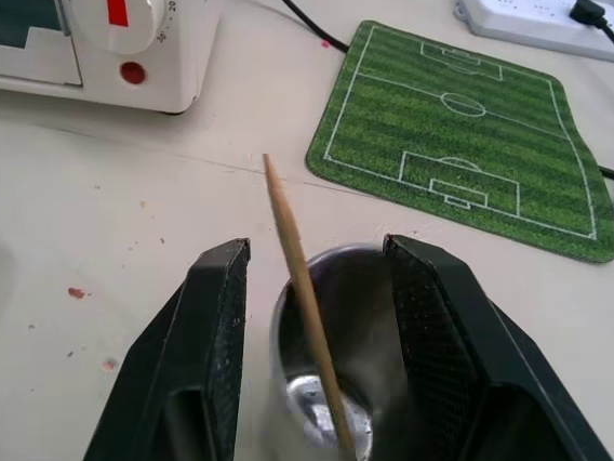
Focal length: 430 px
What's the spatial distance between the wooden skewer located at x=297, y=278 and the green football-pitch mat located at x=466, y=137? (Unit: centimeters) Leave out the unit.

26.0

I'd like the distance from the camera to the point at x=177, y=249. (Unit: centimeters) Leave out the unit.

21.1

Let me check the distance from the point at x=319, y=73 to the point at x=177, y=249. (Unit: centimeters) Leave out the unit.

20.7

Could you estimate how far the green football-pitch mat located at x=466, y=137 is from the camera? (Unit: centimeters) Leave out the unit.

31.2

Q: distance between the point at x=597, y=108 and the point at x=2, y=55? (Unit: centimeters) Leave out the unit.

47.2

